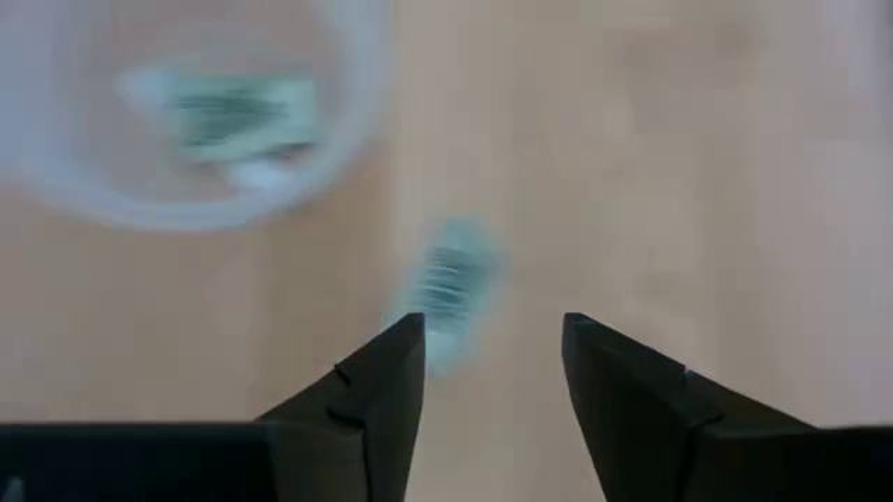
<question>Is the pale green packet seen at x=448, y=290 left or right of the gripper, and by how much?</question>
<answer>left by 0.4 in</answer>
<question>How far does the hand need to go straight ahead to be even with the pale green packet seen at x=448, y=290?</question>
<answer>2.6 in</answer>
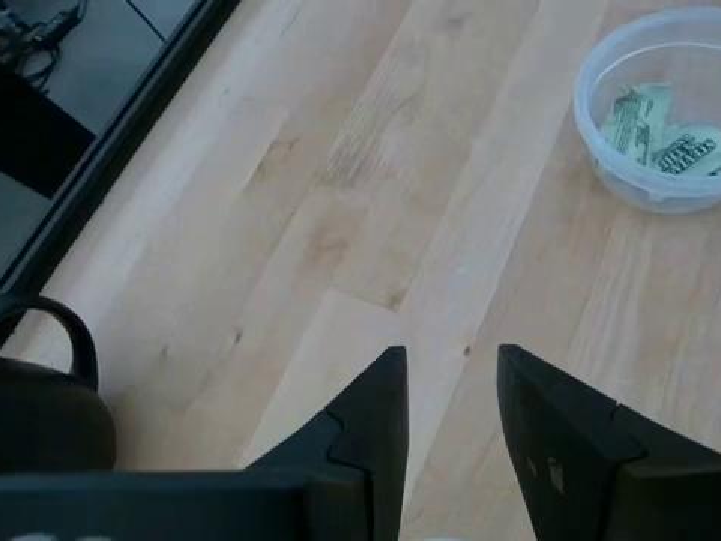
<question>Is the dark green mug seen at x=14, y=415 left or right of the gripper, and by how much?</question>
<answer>left by 7.4 in</answer>
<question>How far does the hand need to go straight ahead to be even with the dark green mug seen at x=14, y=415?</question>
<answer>3.4 in</answer>
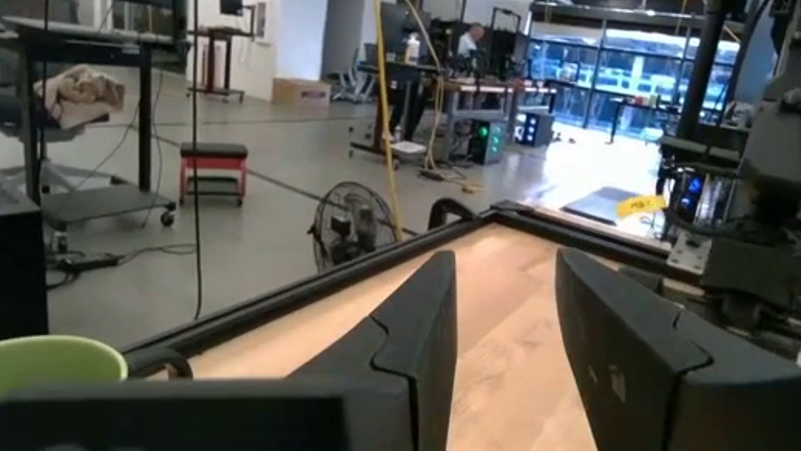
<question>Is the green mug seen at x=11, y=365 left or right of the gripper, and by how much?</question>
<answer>left by 8.2 in</answer>
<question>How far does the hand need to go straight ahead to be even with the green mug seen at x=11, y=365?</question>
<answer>3.2 in</answer>
